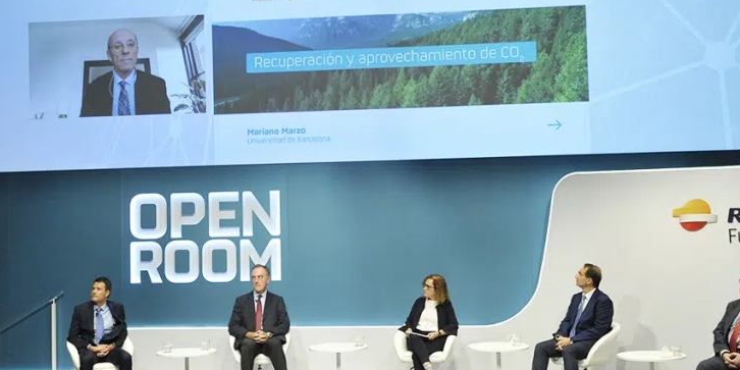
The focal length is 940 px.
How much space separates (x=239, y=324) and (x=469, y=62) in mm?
2808

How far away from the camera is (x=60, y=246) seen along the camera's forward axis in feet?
27.9

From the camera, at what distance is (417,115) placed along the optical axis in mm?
7659

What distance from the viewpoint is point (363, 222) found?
27.5 feet

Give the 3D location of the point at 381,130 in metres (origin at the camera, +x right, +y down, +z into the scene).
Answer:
(0.09, -0.44, 7.69)

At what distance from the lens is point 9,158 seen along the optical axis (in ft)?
25.7

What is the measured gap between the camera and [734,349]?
20.1 ft

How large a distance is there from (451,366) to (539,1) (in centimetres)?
314

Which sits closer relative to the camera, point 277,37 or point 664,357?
point 664,357

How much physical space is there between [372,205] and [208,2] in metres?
2.26

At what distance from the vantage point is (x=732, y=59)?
24.4ft

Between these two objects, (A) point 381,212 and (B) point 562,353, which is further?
(A) point 381,212

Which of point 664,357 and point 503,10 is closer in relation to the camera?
point 664,357

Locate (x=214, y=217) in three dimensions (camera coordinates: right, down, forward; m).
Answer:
(-1.41, 0.30, 8.46)

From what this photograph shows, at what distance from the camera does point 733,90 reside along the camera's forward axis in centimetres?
743

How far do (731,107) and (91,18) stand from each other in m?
5.25

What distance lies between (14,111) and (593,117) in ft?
15.7

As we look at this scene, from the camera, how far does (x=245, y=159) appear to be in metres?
7.75

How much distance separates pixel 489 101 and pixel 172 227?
3071 millimetres

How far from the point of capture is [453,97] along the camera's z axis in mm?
7659

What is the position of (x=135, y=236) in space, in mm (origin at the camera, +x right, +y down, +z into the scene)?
(-2140, 473, 8481)
